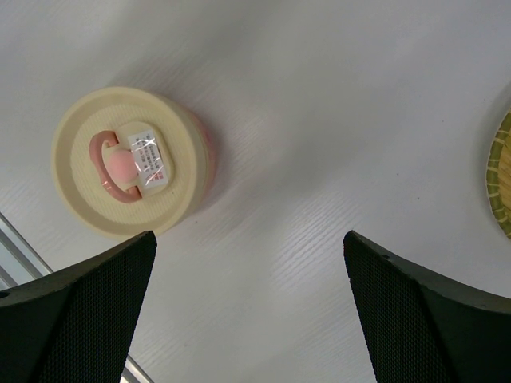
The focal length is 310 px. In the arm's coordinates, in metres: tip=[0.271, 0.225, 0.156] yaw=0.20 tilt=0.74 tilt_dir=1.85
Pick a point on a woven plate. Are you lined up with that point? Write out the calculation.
Woven plate: pixel (499, 163)
Going straight down, the gripper lands at: (261, 195)
Offset right in the image ≈ 0.192 m
Offset up in the image ≈ 0.033 m
Image right, in the arm's axes = (cos(yaw), sin(yaw)) = (cos(0.20), sin(0.20)) = (0.980, 0.199)
Image up, in the arm's axes = (-sin(yaw), cos(yaw)) = (-0.199, 0.980)
Move = offset right × image right + offset up × image up = 0.192 × (0.980, 0.199) + 0.033 × (-0.199, 0.980) = (0.182, 0.071) m
New position = tip + move = (0.271, 0.225) + (0.182, 0.071) = (0.453, 0.296) m
Length of the move = √(0.182² + 0.071²) = 0.195 m
Lined up (within 0.02 m)? 0.195 ≥ 0.02, so no
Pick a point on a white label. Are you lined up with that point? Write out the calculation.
White label: pixel (152, 171)
Going straight down, the gripper lands at: (261, 195)
Offset right in the image ≈ -0.077 m
Offset up in the image ≈ 0.026 m
Image right, in the arm's axes = (cos(yaw), sin(yaw)) = (cos(0.20), sin(0.20)) = (0.980, 0.199)
Image up, in the arm's axes = (-sin(yaw), cos(yaw)) = (-0.199, 0.980)
Move = offset right × image right + offset up × image up = -0.077 × (0.980, 0.199) + 0.026 × (-0.199, 0.980) = (-0.081, 0.010) m
New position = tip + move = (0.271, 0.225) + (-0.081, 0.010) = (0.190, 0.235) m
Length of the move = √((-0.081)² + 0.010²) = 0.082 m
Lined up (within 0.02 m)? 0.082 ≥ 0.02, so no
